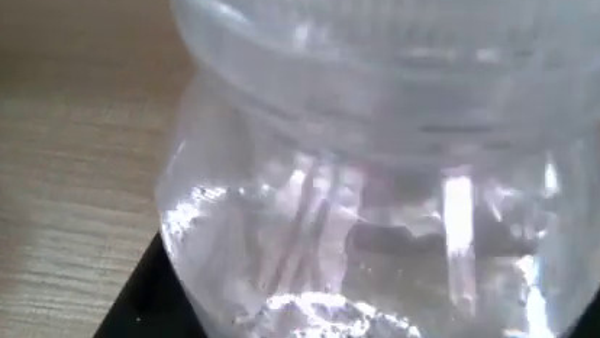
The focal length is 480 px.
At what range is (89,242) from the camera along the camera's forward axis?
0.223 m

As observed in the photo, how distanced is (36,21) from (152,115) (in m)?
0.113

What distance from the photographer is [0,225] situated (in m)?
0.228

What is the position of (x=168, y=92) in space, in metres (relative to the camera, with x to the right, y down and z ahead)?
(-0.074, -0.043, 0.271)

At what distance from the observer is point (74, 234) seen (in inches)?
8.89

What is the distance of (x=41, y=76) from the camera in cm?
27.6

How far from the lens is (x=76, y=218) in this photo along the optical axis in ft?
0.754

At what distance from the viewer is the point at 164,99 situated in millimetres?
268

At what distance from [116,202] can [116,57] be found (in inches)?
3.88

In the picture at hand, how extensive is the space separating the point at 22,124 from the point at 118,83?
5.5 cm

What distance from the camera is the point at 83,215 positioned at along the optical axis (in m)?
0.231

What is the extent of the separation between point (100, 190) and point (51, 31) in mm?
124

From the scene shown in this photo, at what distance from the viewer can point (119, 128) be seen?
10.15 inches

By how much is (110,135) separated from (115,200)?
0.133 feet

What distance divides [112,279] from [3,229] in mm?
62

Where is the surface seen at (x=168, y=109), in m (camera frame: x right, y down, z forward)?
(-0.073, -0.033, 0.265)

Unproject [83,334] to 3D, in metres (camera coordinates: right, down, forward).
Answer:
(-0.094, 0.072, 0.202)

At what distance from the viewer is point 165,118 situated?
26.1cm
